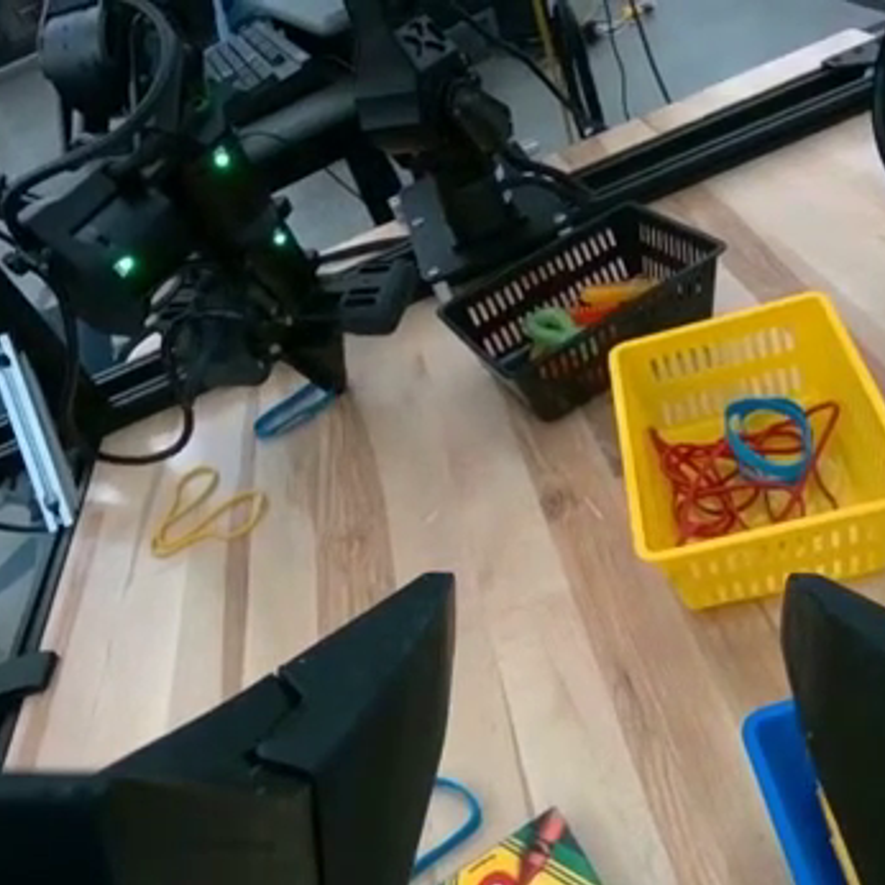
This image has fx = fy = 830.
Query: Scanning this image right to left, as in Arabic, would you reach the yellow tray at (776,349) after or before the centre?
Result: before
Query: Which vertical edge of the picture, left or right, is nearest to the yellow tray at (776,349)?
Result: right
